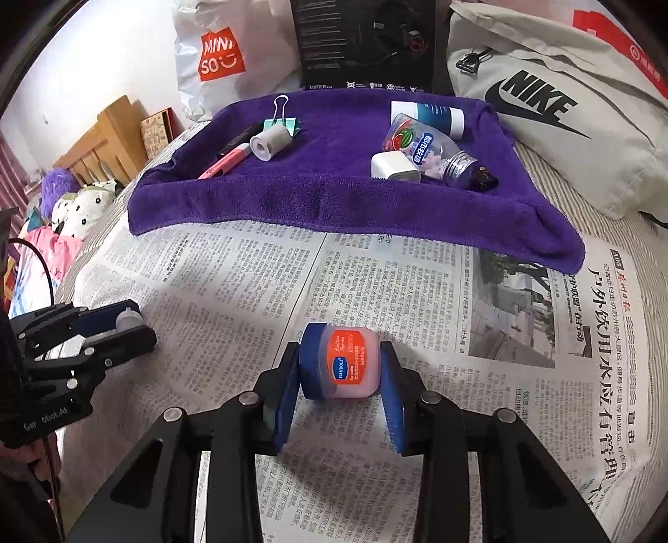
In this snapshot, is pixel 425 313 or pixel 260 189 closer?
pixel 425 313

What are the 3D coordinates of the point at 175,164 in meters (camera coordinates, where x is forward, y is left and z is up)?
(0.204, 0.169, 0.123)

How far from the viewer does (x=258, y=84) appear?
0.300 metres

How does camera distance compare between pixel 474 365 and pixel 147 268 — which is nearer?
pixel 474 365

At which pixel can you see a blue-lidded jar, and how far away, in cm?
(342, 364), 10.6 cm

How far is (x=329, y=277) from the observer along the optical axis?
0.501 ft

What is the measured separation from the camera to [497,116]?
0.206 m

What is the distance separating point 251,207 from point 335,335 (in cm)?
11.7

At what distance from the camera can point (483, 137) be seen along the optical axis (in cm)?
19.8

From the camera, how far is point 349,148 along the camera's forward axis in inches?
8.73

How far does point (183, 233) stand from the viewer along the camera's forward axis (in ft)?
0.628

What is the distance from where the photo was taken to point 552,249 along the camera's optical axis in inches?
4.94

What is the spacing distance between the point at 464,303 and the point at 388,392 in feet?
0.249

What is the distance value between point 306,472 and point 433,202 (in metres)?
0.153

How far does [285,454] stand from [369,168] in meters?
0.210

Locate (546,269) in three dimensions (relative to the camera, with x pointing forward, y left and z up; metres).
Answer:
(0.137, -0.145, 0.010)

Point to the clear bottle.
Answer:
[422, 150]

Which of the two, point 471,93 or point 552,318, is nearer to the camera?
point 552,318

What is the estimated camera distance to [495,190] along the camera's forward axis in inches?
6.72
